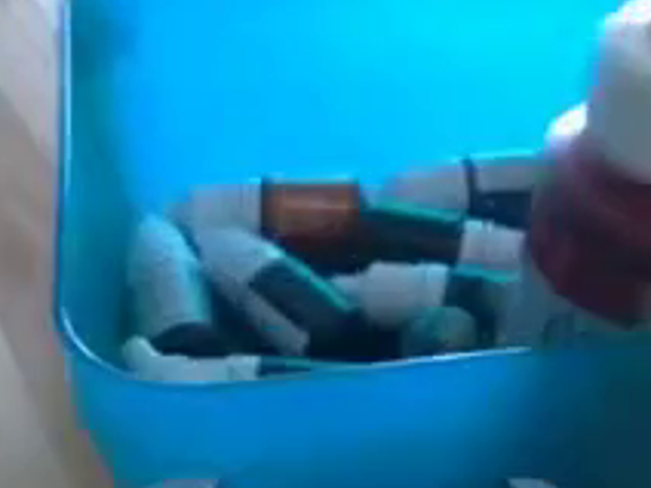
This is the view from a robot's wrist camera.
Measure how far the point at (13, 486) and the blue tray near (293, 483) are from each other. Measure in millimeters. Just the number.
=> 74
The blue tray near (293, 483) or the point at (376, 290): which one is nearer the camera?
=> blue tray near (293, 483)
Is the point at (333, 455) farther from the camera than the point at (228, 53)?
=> no
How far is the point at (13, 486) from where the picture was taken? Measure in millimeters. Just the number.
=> 195
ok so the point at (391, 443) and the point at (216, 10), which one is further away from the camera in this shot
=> point at (216, 10)
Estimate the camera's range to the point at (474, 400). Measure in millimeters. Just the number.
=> 144
